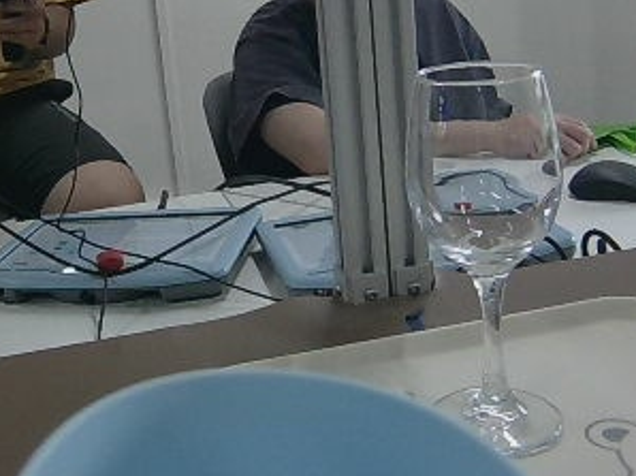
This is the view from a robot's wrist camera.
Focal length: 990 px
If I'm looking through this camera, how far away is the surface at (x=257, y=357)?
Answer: 66.2 cm
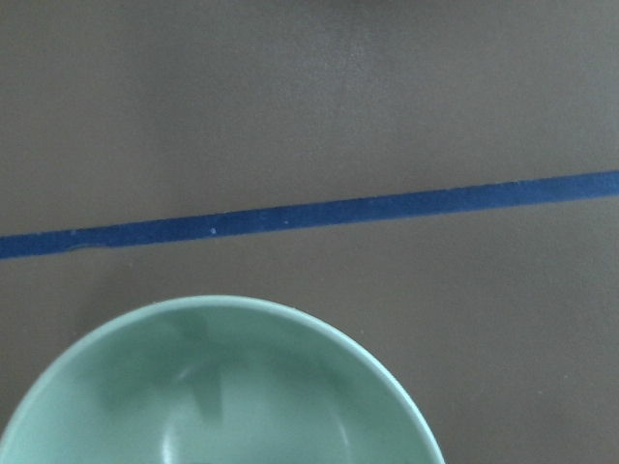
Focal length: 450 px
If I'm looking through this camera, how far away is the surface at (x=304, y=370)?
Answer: 17.2 cm
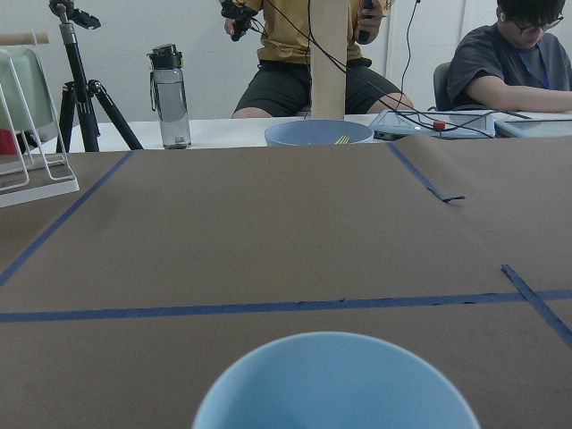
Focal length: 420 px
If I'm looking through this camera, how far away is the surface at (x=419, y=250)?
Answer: 36.1 cm
